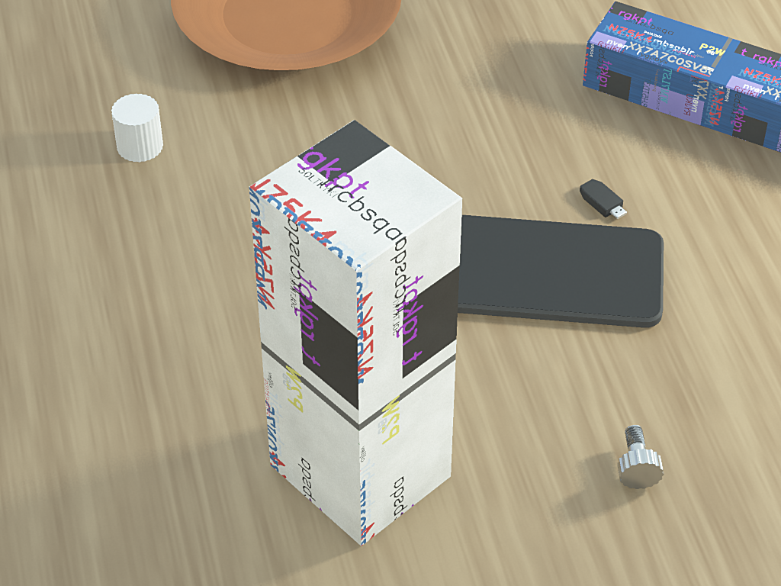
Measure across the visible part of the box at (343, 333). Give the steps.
Physical size ≈ 10.0 cm
Opposite edges: (260, 340), (456, 325)
Size in the image = √((456 − 260)² + (340 − 325)²) = 197 px
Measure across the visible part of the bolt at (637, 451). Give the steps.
Physical size ≈ 3.6 cm
Opposite edges: (632, 425), (644, 489)
Size in the image = √((644 − 632)² + (489 − 425)²) = 65 px
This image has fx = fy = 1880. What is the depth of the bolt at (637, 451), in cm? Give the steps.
Distance from the camera = focal length × physical size / size in the image = 1880 × 3.6 / 65 = 104.1 cm
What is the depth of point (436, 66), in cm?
125.7
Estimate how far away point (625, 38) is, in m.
1.216
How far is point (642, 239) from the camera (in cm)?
113.9
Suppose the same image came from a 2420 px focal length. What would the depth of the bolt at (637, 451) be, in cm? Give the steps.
Distance from the camera = focal length × physical size / size in the image = 2420 × 3.6 / 65 = 134.0 cm
